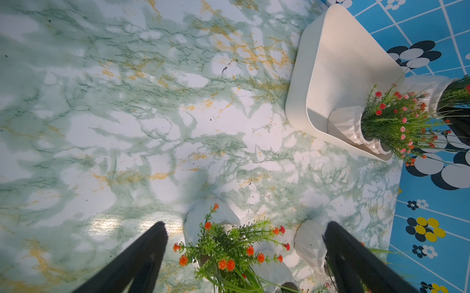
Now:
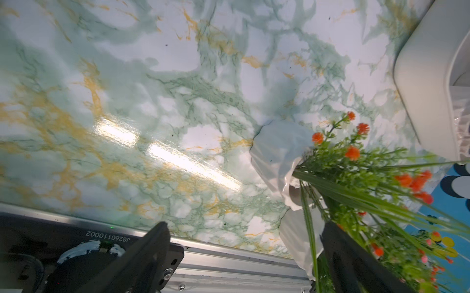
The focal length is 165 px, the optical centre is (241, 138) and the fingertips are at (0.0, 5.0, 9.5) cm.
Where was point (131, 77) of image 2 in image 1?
[65, 233]
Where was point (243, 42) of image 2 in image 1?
[147, 168]
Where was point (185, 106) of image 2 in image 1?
[115, 230]
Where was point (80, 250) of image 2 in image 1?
out of view
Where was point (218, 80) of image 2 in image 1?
[136, 201]
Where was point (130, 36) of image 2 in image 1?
[57, 208]
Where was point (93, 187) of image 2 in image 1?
out of view
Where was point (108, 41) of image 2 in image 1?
[42, 219]
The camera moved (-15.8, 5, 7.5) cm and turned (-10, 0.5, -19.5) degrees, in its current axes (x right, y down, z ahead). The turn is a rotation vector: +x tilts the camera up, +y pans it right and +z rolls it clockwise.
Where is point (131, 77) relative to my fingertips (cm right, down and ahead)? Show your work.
Match in image 1: (65, 233)
Lens distortion: small
Without the rotation = (65, 233) rotated by (10, -0.5, 19.5) degrees = (55, 139)
Parallax in x = 55 - 131 = -76 px
Pixels from centre = 55 - 241 = -186 px
Depth = (focal length * move right - pixels from centre * move ahead) / parallax = (165 * (-15.8) - (-186) * 7.5) / (-76) = (-2607 - (-1395)) / (-76) = -1212 / (-76) = 15.9 cm
Right of the camera: about -10.7 cm
Down from the camera: about -5.5 cm
From the fingertips = (right, down, depth) - fingertips = (-10.7, -5.5, 15.9) - (0.0, 5.0, 9.5) = (-10.7, -10.5, 6.4) cm
Between the fingers? no
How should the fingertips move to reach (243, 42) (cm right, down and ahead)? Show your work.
Match in image 1: (147, 168)
Lens distortion: small
Without the rotation = (147, 168) rotated by (10, -0.5, 19.5) degrees = (145, 106)
Parallax in x = 145 - 243 = -98 px
Pixels from centre = 145 - 241 = -96 px
Depth = (focal length * move right - pixels from centre * move ahead) / parallax = (165 * (-15.8) - (-96) * 7.5) / (-98) = (-2607 - (-720)) / (-98) = -1887 / (-98) = 19.3 cm
Right of the camera: about 0.2 cm
Down from the camera: about -10.5 cm
From the fingertips = (right, down, depth) - fingertips = (0.2, -10.5, 19.3) - (0.0, 5.0, 9.5) = (0.2, -15.5, 9.8) cm
Between the fingers? no
